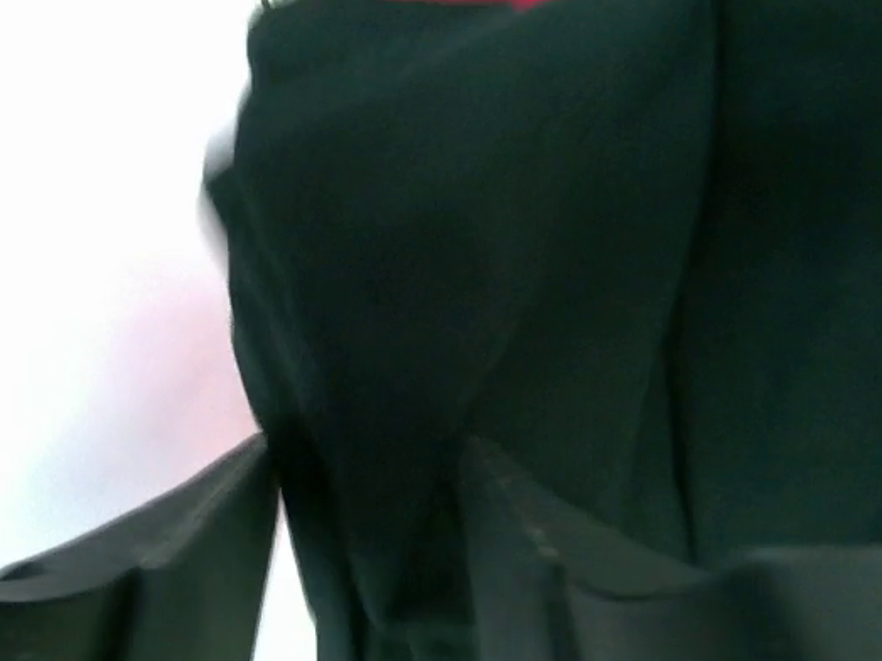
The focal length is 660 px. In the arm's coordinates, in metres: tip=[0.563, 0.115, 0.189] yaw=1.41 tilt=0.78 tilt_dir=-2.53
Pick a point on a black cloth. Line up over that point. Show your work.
Black cloth: pixel (611, 231)
Going straight down, the gripper lands at: (370, 444)
Gap right in the picture ≈ 0.028 m
Gap up in the picture ≈ 0.042 m
Picture right, in the arm's axes = (cos(yaw), sin(yaw)) = (cos(1.41), sin(1.41)) = (0.160, 0.987)
Picture up, in the arm's axes = (-sin(yaw), cos(yaw)) = (-0.987, 0.160)
Move = gap right × picture right + gap up × picture up = 0.028 × (0.160, 0.987) + 0.042 × (-0.987, 0.160) = (-0.037, 0.034) m
Target = tip + move = (0.563, 0.115) + (-0.037, 0.034) = (0.526, 0.149) m
Distance to move = √((-0.037)² + 0.034²) = 0.050 m
Already lined up (within 0.02 m)? 0.050 ≥ 0.02, so no
